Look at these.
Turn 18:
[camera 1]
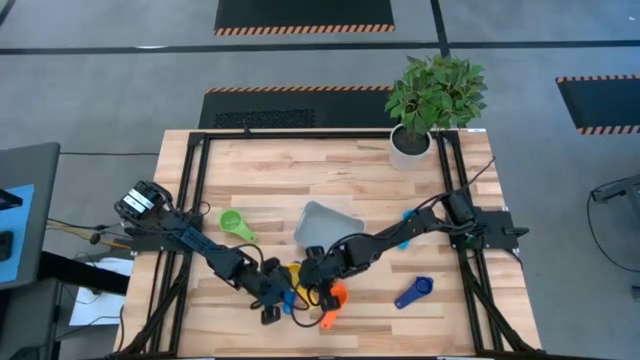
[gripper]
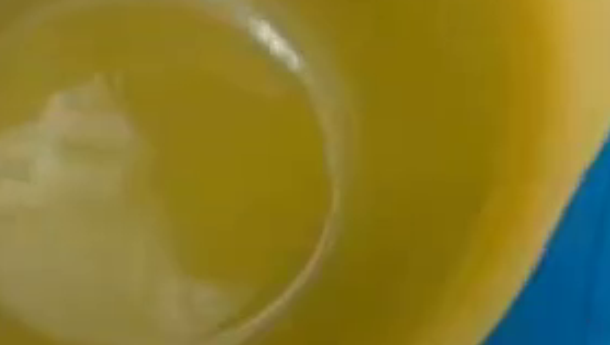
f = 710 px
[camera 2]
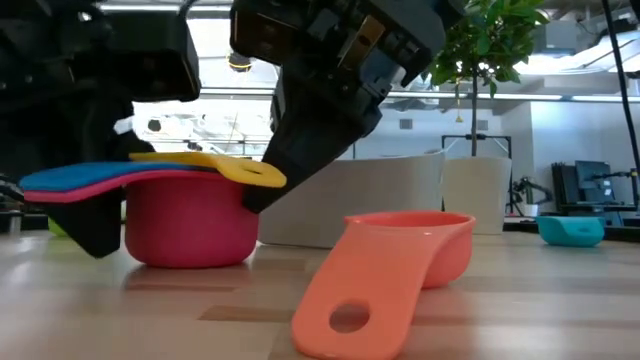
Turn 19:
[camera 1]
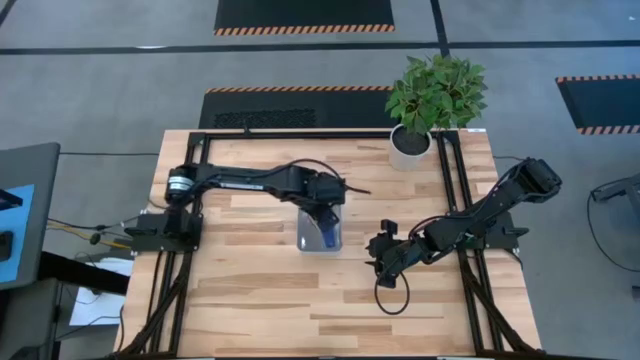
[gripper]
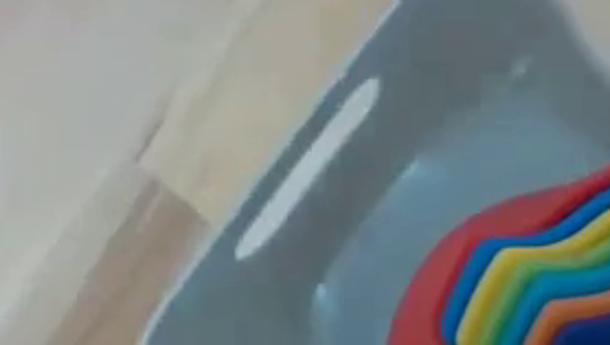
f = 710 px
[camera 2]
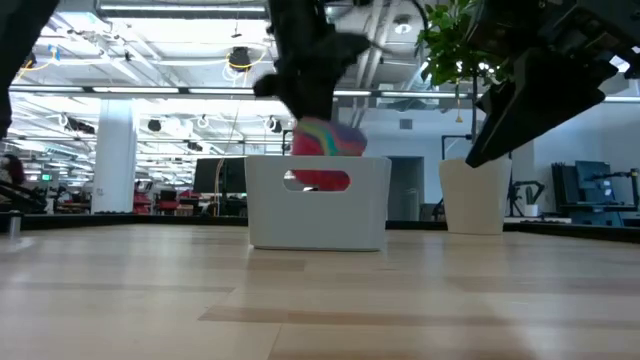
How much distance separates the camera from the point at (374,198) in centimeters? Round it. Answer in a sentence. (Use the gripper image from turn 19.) The z-distance from the camera to the point at (374,198) is 25 centimetres.
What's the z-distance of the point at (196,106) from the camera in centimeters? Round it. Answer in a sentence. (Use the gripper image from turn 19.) From the lens, the point at (196,106) is about 26 centimetres away.
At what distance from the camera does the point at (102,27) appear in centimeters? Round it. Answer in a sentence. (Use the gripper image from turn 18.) The point at (102,27) lies at roughly 10 centimetres from the camera.
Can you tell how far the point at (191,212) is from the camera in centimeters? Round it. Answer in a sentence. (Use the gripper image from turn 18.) The camera depth at the point at (191,212) is 9 centimetres.
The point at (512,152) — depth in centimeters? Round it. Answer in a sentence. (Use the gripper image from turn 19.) The point at (512,152) sits 24 centimetres from the camera.
